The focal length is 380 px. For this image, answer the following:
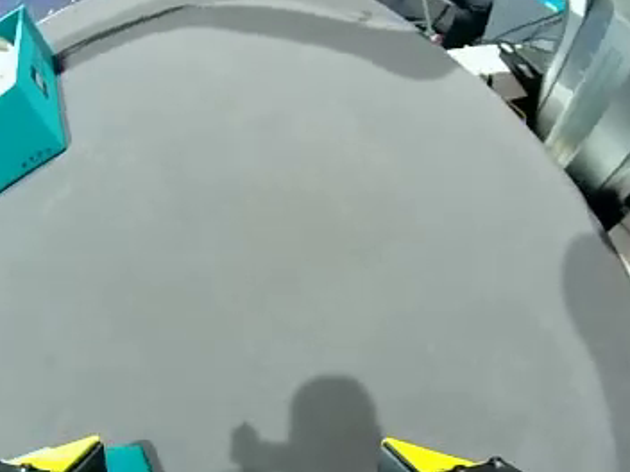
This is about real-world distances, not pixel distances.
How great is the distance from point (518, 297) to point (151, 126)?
1.589ft

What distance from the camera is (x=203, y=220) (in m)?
0.39

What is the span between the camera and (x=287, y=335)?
332mm

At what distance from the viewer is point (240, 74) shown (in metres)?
0.51

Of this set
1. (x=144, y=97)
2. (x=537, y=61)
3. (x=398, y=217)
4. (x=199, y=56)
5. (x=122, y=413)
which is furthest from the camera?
(x=537, y=61)

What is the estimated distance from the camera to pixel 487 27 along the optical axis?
118.3 centimetres

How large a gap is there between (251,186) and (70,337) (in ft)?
0.82

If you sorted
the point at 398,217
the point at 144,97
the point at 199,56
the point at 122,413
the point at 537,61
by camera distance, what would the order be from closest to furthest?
1. the point at 122,413
2. the point at 398,217
3. the point at 144,97
4. the point at 199,56
5. the point at 537,61

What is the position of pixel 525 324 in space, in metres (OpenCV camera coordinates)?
(0.223, 0.080, 0.346)

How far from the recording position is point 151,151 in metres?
0.43

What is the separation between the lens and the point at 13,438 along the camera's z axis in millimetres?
257

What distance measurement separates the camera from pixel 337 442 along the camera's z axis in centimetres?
28.8

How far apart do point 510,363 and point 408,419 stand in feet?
0.40

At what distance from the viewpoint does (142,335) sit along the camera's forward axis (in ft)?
1.06

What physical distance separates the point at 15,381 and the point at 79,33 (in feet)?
2.33

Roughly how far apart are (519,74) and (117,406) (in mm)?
1180

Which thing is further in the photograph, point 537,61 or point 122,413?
point 537,61

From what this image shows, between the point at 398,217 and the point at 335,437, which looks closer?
the point at 335,437

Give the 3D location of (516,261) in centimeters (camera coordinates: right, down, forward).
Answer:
(22.5, 1.8, 37.9)

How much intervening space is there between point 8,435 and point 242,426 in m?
0.27

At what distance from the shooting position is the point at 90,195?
1.318 feet

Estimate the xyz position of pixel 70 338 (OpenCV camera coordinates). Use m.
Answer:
(-0.248, 0.097, 0.317)

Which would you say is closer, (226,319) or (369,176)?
(226,319)
